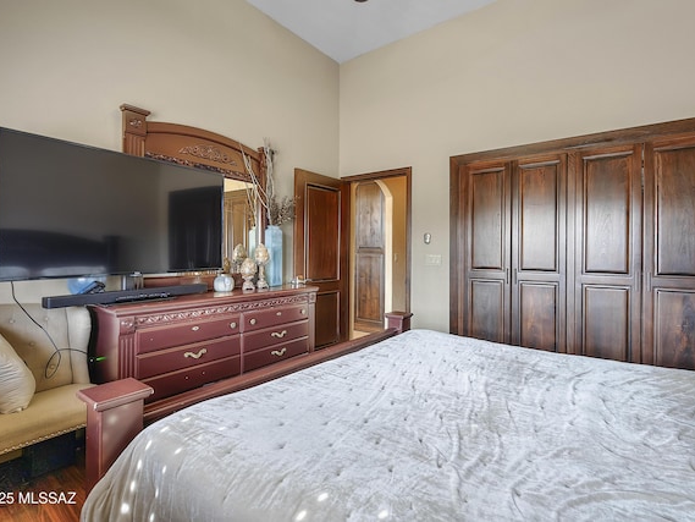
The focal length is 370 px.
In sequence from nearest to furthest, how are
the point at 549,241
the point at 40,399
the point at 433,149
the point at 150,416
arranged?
the point at 150,416 → the point at 40,399 → the point at 549,241 → the point at 433,149

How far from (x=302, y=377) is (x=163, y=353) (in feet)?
4.33

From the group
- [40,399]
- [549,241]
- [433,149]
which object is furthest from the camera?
[433,149]

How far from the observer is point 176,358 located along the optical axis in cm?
248

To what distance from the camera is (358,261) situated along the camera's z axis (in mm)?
6009

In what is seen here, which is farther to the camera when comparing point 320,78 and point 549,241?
point 320,78

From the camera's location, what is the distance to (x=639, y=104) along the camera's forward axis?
276 centimetres

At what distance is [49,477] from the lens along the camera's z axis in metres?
2.06

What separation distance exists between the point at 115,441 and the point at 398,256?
5.09m

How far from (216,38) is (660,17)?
11.5ft

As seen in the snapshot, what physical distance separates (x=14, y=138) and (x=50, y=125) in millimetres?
417

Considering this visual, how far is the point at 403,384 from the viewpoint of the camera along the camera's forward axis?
150cm

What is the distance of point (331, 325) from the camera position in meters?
4.36

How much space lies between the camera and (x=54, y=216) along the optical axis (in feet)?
7.11

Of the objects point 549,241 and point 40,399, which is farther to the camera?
point 549,241

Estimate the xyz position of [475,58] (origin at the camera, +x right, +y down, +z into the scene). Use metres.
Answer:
(1.24, -1.95, 3.52)

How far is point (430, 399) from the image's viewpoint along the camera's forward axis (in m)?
1.36

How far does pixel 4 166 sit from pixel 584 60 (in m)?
4.00

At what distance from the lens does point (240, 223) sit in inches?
137

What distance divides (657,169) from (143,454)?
3567 millimetres

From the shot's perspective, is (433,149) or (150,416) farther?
(433,149)

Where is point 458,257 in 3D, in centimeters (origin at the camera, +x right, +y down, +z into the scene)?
(111, -4, 363)

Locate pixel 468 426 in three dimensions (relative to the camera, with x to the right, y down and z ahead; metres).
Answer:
(0.38, 0.51, 1.14)
